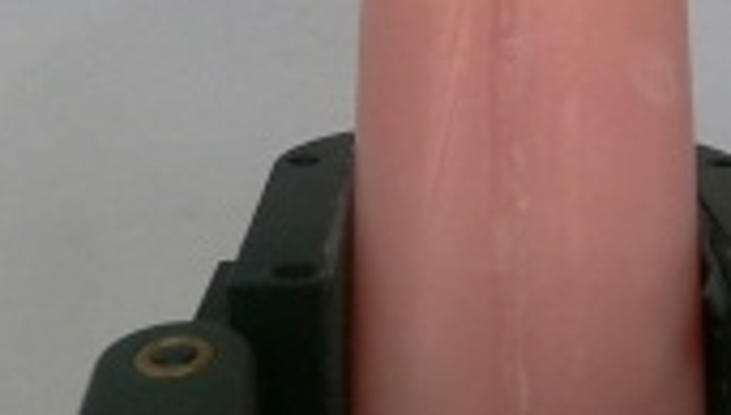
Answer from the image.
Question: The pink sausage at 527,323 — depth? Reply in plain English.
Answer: I'd say 67 mm.

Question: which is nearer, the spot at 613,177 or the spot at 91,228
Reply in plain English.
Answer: The closer one is the spot at 613,177.

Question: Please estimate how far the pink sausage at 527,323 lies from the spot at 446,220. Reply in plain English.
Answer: It's about 10 mm.

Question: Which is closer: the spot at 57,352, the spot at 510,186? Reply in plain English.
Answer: The spot at 510,186 is the nearer one.

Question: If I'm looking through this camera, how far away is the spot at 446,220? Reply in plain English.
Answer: Looks like 70 mm.

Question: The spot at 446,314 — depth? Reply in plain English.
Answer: I'd estimate 70 mm.

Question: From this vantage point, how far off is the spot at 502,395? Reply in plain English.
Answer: 66 mm.

